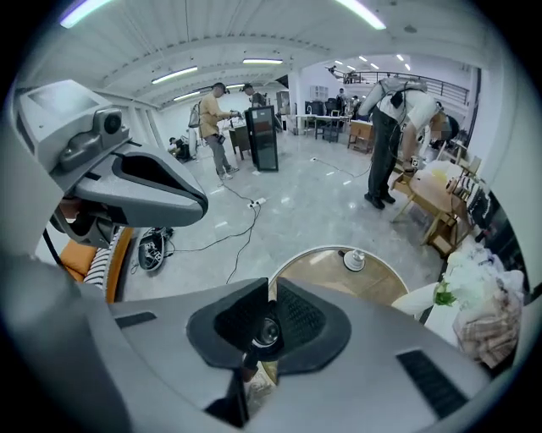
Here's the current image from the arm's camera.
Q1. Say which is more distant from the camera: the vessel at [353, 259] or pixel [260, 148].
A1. Pixel [260, 148]

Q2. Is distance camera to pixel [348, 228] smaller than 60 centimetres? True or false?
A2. False

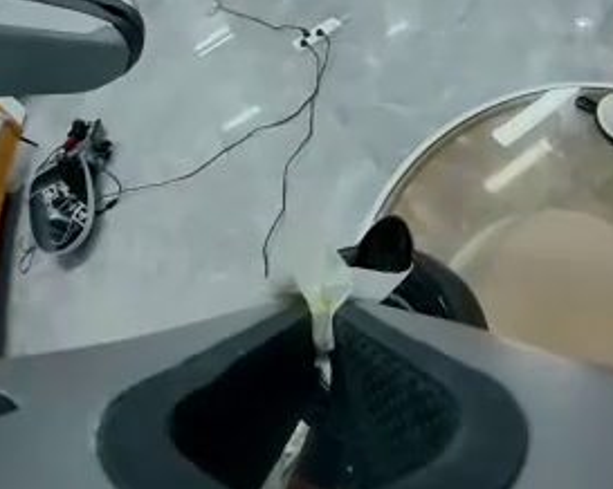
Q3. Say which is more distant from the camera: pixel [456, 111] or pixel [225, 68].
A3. Pixel [225, 68]

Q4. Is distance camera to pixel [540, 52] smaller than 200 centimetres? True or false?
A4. True

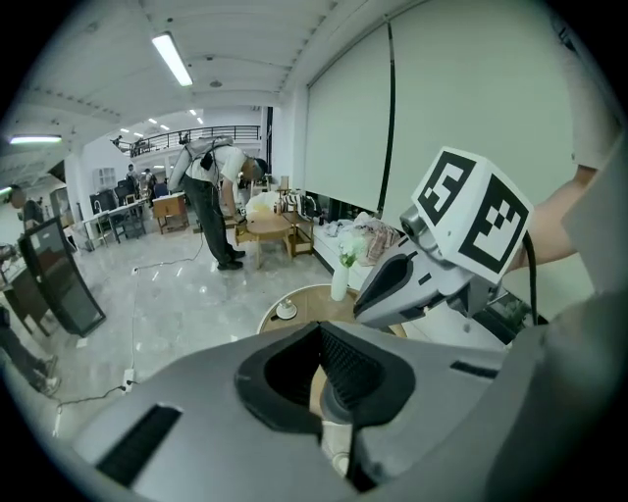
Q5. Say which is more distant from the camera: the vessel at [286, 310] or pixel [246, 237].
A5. Pixel [246, 237]

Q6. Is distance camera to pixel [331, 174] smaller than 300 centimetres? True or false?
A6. True

